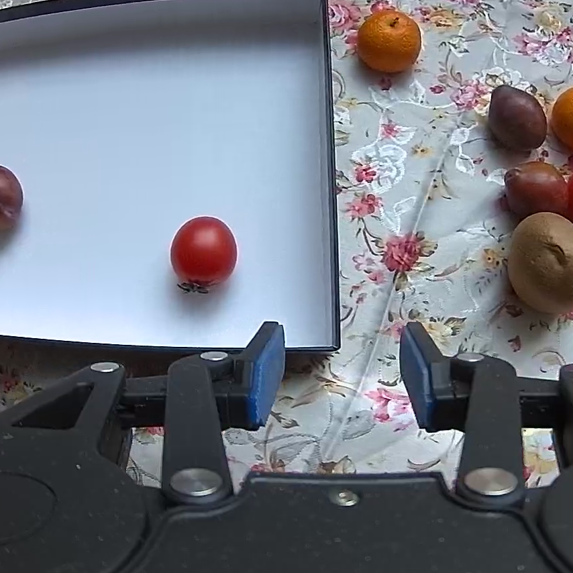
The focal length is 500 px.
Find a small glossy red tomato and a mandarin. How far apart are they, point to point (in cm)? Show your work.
Small glossy red tomato: pixel (204, 244), depth ≈ 23.7 cm
Mandarin: pixel (387, 38), depth ≈ 28.8 cm
Difference in the image plane ≈ 15.2 cm
Depth difference = 28.8 − 23.7 = 5.1 cm
Total distance = √(difference in the image plane² + depth difference²) = √(15.2² + 5.1²) = 16.0 cm
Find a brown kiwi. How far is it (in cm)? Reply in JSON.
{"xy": [551, 256], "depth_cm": 22.9}
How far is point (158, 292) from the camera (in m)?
0.25
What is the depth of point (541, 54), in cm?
32.9
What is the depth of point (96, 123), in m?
0.28
